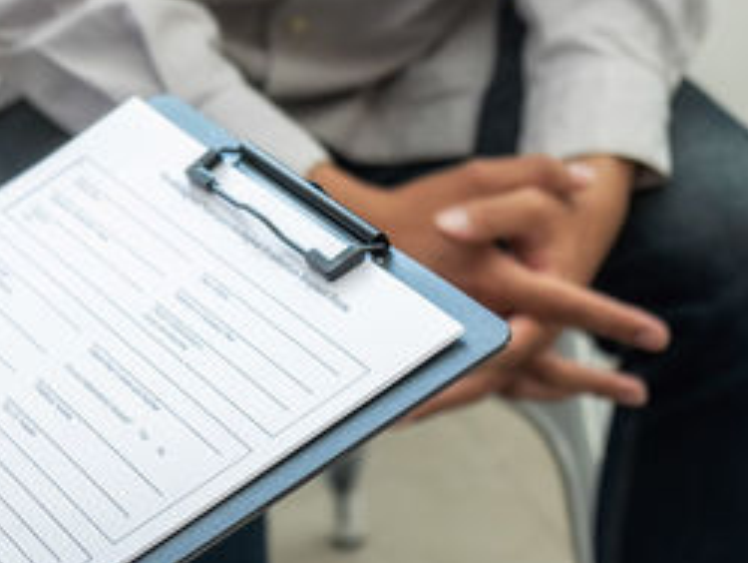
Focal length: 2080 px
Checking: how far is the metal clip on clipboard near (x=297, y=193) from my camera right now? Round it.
32 in.

